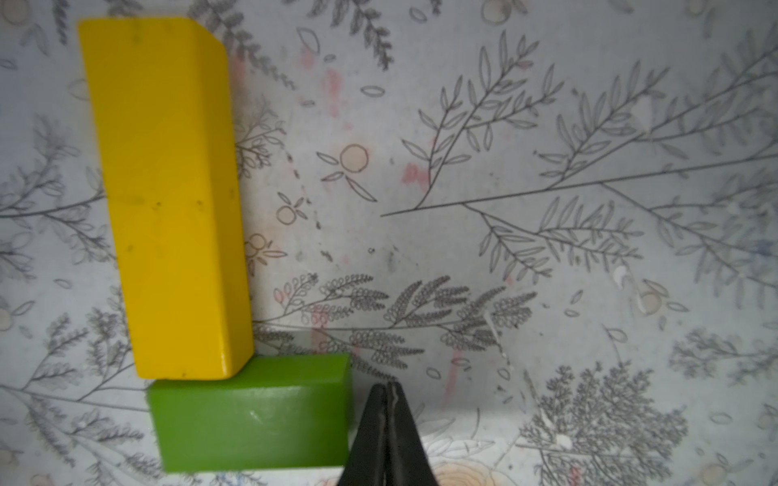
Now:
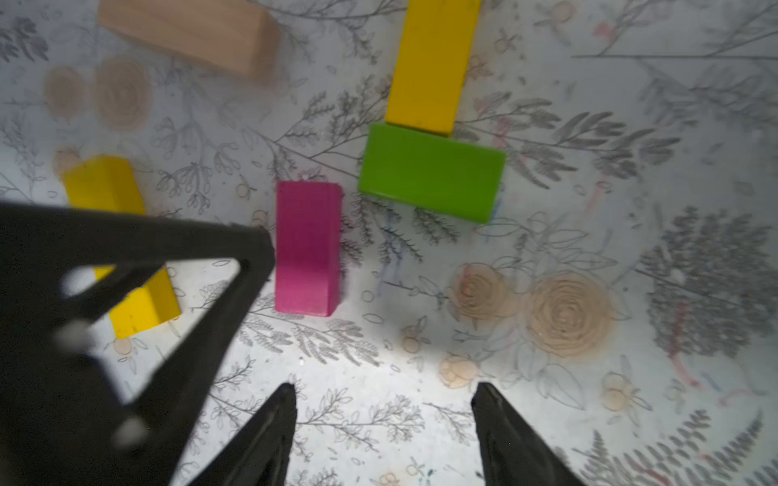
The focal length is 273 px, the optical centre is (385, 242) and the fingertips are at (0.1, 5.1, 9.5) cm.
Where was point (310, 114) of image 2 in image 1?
[57, 346]
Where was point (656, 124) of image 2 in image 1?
[505, 280]
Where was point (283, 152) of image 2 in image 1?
[38, 401]
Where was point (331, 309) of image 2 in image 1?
out of view
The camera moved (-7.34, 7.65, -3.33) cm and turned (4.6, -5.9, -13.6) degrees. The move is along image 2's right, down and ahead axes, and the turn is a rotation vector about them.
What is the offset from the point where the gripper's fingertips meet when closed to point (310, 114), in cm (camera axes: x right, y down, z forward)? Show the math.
Same point in image 1: (57, 346)
Lens distortion: small
Without the rotation = (57, 346) rotated by (-4.6, 5.9, 13.6) degrees = (97, 288)
Disparity in x = 97 - 310 = -213 px
Pixels from centre = 97 - 385 = -288 px
Depth = (focal length · move right - pixels from centre · move ahead) / disparity = (273 · (-7.34) - (-288) · (-3.33)) / (-213) = (-2003.82 - 959.04) / (-213) = -2962.86 / (-213) = 13.9 cm
Right of the camera ≈ -3.8 cm
Down from the camera ≈ -6.1 cm
Offset = (right, down, depth) - fingertips = (-3.8, -6.1, 13.9) - (0.1, 5.1, 9.5) = (-3.9, -11.2, 4.4) cm
Between the fingers? no
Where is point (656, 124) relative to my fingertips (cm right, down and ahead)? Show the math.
Same point in image 1: (505, 280)
Lens distortion: small
Without the rotation = (505, 280) rotated by (-4.6, 5.9, 13.6) degrees = (527, 338)
Disparity in y = 338 - 124 = 214 px
Pixels from centre = 338 - 242 = 96 px
Depth = (focal length · move down - pixels from centre · move ahead) / disparity = (273 · 7.65 - 96 · (-3.33)) / 214 = (2088.45 - (-319.68)) / 214 = 2408.13 / 214 = 11.3 cm
Right of the camera ≈ 11.3 cm
Down from the camera ≈ -4.6 cm
Offset = (right, down, depth) - fingertips = (11.3, -4.6, 11.3) - (0.1, 5.1, 9.5) = (11.2, -9.7, 1.8) cm
Between the fingers? no
